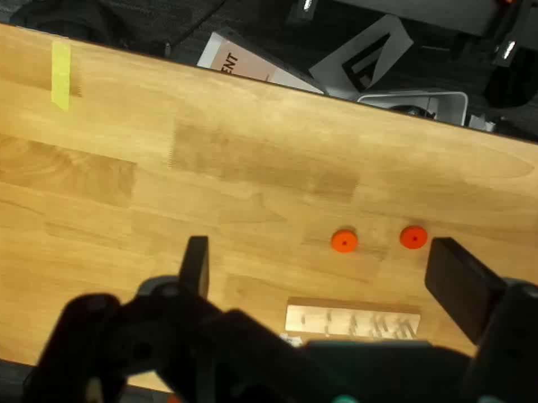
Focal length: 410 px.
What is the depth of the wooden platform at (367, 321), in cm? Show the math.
True size ≈ 21.8 cm
Edge pixels: (285, 317), (419, 324)
Size in the image = √((419 − 285)² + (324 − 317)²) = 134 px
Distance from the camera = focal length × true size ÷ size in the image = 410 × 21.8 ÷ 134 = 66.7 cm
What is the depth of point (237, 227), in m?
0.636
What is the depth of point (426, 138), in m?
0.561
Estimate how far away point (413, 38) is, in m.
1.198
